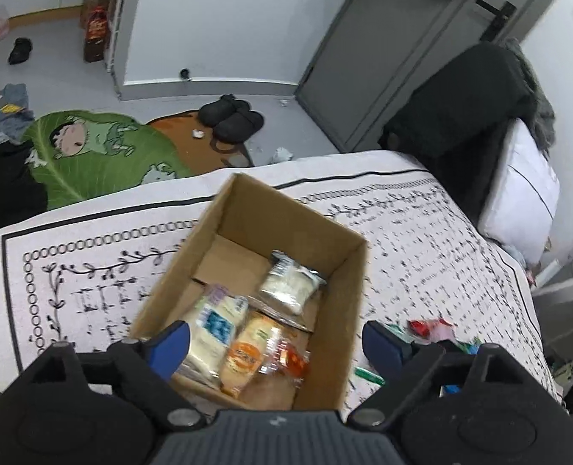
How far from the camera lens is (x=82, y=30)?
48.92 inches

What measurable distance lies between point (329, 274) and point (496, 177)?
47.2cm

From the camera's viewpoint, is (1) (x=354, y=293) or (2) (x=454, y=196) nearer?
(1) (x=354, y=293)

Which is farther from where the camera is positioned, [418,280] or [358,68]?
[358,68]

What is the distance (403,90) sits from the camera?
43.25 inches

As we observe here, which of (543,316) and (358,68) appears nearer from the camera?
(543,316)

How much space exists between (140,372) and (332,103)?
1486 mm

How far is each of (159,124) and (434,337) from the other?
1089mm

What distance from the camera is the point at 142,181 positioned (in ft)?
2.862

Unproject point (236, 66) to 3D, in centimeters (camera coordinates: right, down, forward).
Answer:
(-21.4, -73.3, 123.8)

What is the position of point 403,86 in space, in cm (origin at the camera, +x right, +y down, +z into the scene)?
(46.1, -58.2, 109.2)

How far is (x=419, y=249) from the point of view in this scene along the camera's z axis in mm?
469

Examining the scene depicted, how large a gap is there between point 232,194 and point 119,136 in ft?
2.815

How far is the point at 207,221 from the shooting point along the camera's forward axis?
10.21 inches

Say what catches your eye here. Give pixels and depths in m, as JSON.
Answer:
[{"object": "cardboard box", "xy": [354, 306], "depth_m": 0.255}]

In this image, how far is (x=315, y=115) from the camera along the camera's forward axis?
1.486 m

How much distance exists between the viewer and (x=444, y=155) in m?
0.602

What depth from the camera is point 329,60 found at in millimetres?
1343
